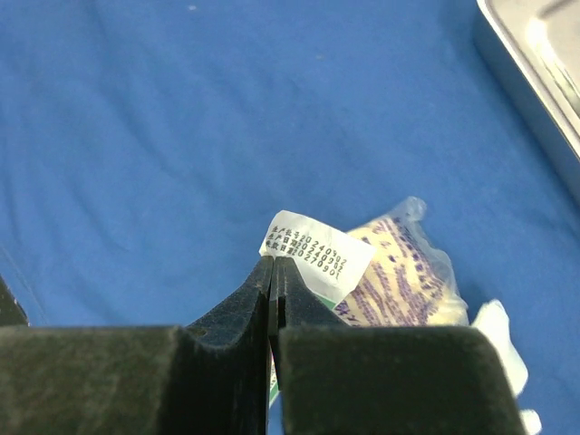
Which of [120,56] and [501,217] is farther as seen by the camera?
[120,56]

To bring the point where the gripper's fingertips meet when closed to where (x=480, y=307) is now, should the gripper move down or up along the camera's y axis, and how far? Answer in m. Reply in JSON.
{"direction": "down", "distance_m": 0.034}

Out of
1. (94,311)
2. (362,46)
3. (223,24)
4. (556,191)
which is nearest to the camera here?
(556,191)

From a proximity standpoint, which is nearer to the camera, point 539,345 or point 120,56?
point 539,345

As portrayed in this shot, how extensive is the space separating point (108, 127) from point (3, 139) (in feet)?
0.338

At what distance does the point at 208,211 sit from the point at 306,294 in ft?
0.533

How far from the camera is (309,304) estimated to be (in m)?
0.093

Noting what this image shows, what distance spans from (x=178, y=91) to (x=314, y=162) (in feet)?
0.363

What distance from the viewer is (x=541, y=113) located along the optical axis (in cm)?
16.9

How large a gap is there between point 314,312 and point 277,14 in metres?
0.215

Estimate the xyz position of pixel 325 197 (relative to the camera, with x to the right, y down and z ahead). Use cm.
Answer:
(2.2, -1.4, 22.9)

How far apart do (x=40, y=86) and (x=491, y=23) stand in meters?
0.315

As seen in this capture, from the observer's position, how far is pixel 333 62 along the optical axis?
22.6 centimetres

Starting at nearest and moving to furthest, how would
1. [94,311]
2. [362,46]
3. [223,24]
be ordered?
[362,46]
[223,24]
[94,311]

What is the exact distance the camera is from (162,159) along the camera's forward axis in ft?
0.836

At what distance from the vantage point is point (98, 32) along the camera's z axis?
263 mm

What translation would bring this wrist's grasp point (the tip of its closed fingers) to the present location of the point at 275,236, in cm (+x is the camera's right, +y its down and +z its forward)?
(0.0, -1.1, 0.5)

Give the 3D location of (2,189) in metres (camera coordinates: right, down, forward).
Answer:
(-0.240, -0.024, 0.292)

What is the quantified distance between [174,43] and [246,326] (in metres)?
0.238

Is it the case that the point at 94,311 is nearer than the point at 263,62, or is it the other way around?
the point at 263,62

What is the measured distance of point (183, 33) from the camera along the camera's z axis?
24.7 cm

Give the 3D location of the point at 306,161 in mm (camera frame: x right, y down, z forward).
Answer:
(10, -37, 231)

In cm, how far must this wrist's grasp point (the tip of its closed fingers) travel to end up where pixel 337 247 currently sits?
3.0

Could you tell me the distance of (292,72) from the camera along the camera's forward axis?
23.2 centimetres

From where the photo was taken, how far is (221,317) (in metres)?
0.084

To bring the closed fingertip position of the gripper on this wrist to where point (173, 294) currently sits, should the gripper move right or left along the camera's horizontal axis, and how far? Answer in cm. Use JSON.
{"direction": "left", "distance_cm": 7.9}

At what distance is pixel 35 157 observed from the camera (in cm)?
28.3
